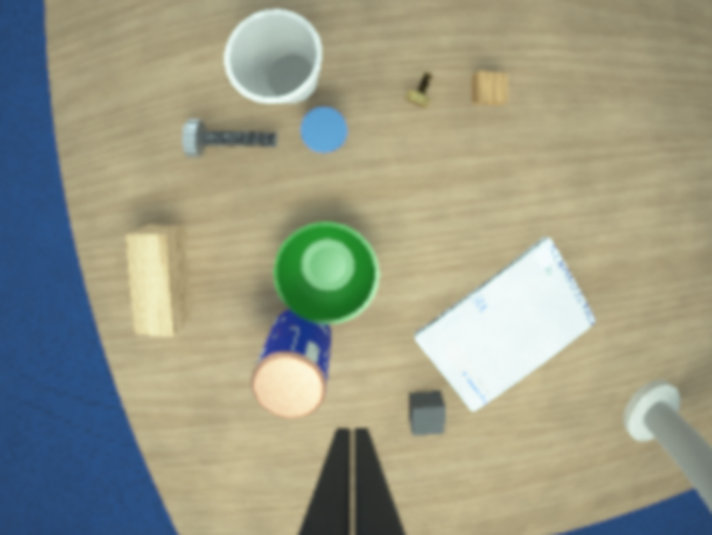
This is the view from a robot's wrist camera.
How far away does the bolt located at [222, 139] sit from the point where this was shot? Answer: 417 millimetres.
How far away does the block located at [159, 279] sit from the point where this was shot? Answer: 423 millimetres.
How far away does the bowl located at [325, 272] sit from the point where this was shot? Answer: 475 millimetres.
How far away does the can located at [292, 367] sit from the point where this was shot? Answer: 374 millimetres.
